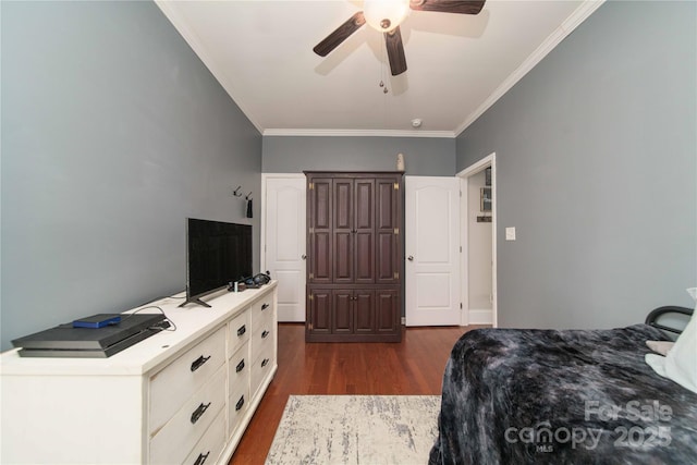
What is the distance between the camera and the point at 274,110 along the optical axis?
10.0 feet

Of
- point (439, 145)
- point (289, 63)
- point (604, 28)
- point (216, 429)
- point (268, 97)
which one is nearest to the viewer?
point (216, 429)

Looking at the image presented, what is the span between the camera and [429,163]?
3670 mm

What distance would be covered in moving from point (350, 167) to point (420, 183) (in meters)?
1.06

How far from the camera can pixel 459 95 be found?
2.69m

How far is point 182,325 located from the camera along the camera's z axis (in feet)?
3.67

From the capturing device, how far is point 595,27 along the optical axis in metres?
1.55

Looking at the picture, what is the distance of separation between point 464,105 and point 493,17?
122 centimetres

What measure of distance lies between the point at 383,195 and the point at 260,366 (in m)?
2.19

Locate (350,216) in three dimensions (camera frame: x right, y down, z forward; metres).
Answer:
(0.02, -0.20, 3.09)

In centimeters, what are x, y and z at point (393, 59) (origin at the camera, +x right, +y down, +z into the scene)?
(30, -114, 163)

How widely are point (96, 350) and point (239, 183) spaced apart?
238 centimetres

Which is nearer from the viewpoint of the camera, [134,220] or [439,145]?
[134,220]

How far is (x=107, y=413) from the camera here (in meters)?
0.77

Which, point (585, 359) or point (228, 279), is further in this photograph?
point (228, 279)

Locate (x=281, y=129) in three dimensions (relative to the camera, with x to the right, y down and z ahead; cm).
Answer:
(-97, -150, 360)

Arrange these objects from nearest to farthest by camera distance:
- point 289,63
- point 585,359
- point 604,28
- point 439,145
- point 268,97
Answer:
1. point 585,359
2. point 604,28
3. point 289,63
4. point 268,97
5. point 439,145

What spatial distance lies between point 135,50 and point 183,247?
3.96ft

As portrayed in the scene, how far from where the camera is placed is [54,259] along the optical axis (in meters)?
1.00

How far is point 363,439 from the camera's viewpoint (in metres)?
1.55

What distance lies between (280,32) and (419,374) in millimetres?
3083

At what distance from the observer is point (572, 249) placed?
5.67ft

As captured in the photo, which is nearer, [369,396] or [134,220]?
[134,220]
